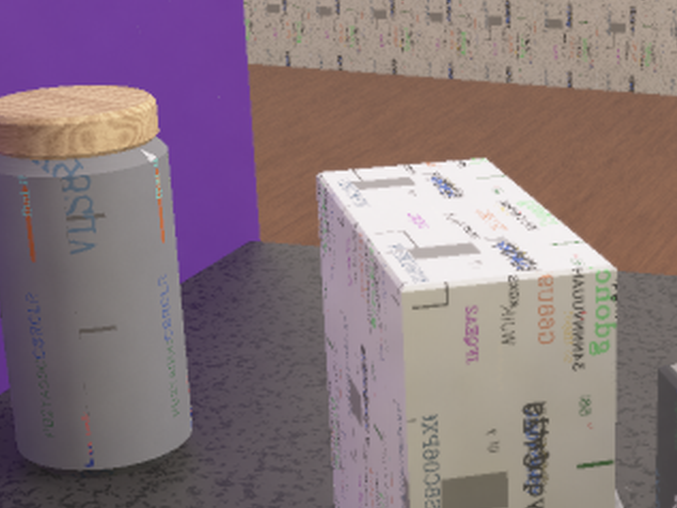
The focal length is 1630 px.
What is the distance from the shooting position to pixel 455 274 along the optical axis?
0.286 meters

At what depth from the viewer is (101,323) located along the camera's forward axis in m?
0.599

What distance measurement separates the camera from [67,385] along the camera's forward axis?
23.85 inches

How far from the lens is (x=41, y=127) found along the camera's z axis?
58.0cm

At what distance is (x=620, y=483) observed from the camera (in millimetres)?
592

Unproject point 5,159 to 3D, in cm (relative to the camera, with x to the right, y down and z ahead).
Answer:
(-11.9, -3.4, 59.4)

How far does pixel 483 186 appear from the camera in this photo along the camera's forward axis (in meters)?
0.343

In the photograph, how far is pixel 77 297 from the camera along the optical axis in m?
0.595

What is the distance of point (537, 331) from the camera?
11.30 inches
